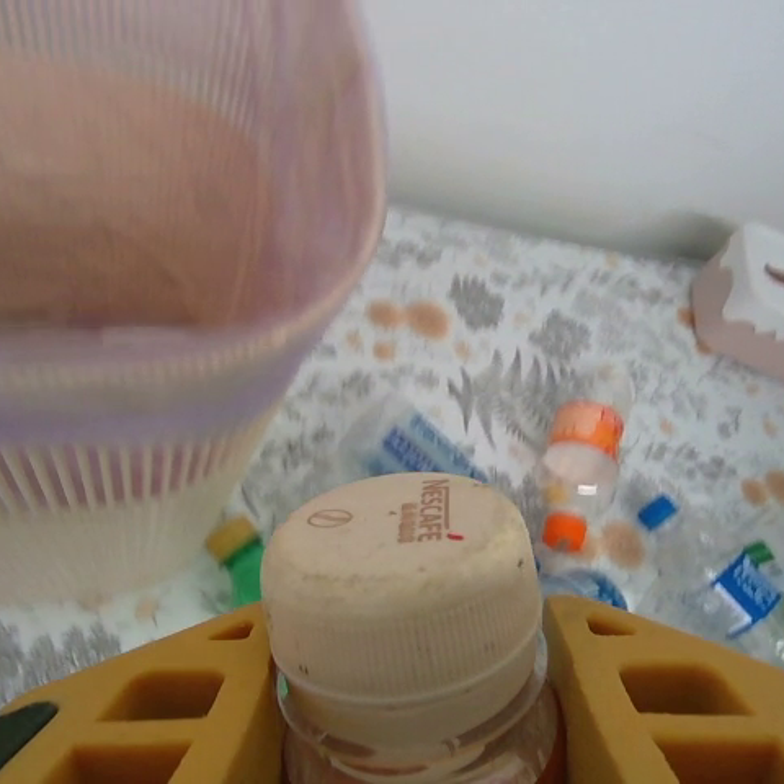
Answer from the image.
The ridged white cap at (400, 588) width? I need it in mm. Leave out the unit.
30
